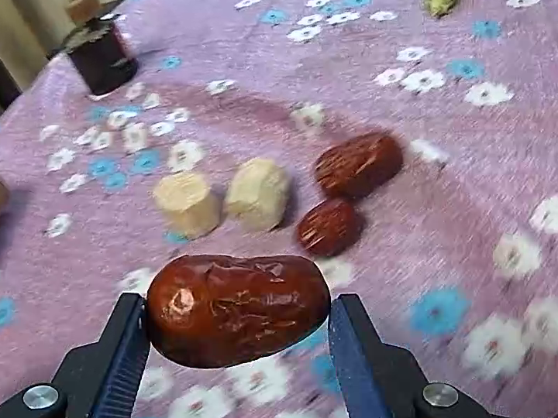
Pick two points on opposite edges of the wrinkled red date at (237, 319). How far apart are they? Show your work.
Physical size ≈ 2.8 cm
Edge pixels: (237, 257), (237, 364)
Apparent size = 364 - 257 = 107 px
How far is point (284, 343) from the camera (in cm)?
11.8
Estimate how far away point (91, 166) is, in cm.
35.0
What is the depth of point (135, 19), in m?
0.550
